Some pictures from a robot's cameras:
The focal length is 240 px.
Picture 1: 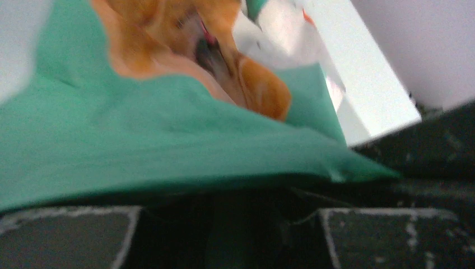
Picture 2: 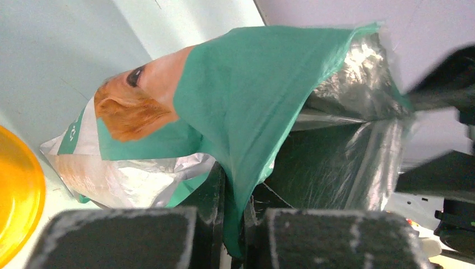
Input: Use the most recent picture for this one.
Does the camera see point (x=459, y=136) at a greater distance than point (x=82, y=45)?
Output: yes
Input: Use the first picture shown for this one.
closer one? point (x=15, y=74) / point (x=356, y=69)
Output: point (x=15, y=74)
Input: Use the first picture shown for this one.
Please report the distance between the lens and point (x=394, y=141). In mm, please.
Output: 61 mm
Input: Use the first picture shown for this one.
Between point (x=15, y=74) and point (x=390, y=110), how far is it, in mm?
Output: 614 mm
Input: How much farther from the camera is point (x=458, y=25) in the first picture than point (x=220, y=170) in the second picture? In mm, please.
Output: 355 mm
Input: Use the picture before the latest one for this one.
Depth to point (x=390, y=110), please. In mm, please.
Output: 510 mm
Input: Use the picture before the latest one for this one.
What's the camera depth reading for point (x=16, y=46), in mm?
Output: 252 mm
